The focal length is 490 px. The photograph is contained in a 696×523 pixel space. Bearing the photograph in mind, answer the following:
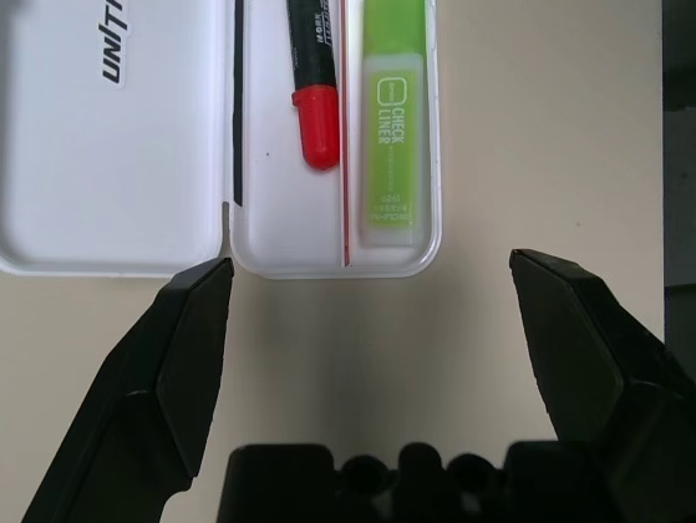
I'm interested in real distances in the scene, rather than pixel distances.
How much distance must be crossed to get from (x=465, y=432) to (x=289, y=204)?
11.6 centimetres

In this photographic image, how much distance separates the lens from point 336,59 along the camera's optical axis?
209 millimetres

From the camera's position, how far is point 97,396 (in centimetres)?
7.6

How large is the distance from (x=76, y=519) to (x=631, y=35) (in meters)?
0.235

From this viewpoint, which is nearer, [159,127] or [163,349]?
[163,349]

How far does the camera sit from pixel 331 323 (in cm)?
20.5

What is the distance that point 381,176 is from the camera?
7.76 inches

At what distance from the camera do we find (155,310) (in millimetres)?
93

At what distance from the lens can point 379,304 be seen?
202 millimetres

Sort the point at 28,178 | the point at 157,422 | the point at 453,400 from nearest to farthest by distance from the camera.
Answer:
the point at 157,422 → the point at 28,178 → the point at 453,400

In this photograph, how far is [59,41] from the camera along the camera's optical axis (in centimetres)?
16.2

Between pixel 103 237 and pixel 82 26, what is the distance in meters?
0.075

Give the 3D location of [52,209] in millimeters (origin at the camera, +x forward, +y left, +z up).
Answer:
(158, 97, 17)

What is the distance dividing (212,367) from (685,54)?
0.402 metres

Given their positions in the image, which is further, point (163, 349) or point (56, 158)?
point (56, 158)

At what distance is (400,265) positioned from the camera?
20.1 centimetres

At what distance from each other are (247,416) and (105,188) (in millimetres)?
107

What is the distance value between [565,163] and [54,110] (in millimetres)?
189

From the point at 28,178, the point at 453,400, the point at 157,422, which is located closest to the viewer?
the point at 157,422

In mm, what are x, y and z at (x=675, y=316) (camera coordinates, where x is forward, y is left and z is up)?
(341, -225, -38)

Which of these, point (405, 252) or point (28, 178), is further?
point (405, 252)

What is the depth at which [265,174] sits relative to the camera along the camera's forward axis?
21.3 cm

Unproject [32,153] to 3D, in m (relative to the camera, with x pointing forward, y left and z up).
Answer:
(0.154, 0.102, 0.035)
